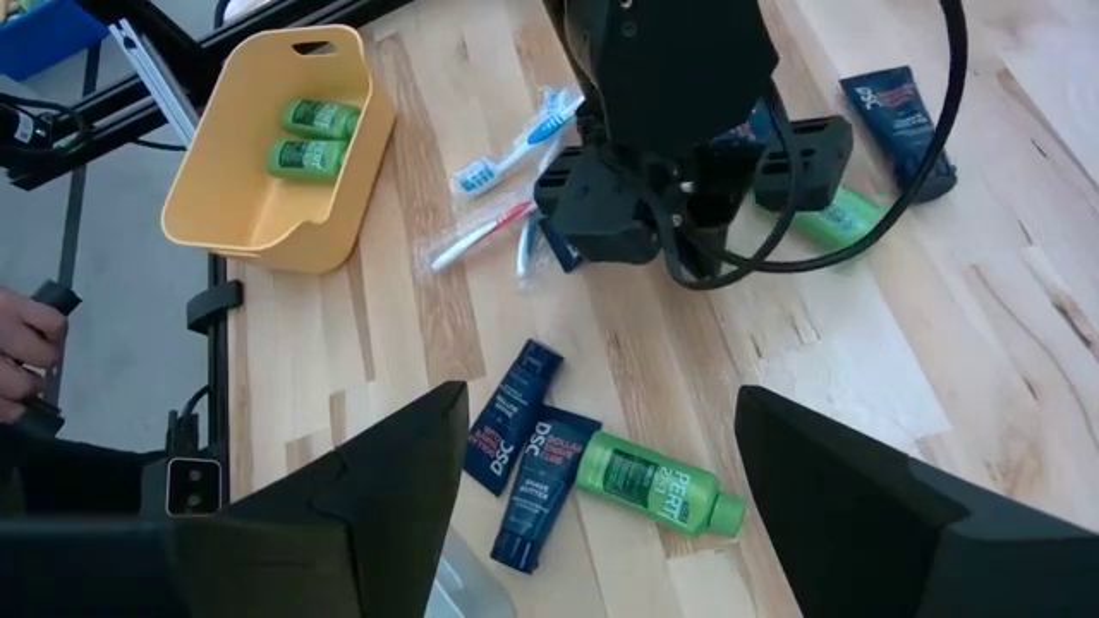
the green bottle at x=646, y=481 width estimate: 1.3 inches
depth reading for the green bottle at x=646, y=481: 12.7 inches
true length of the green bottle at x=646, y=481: 3.7 inches
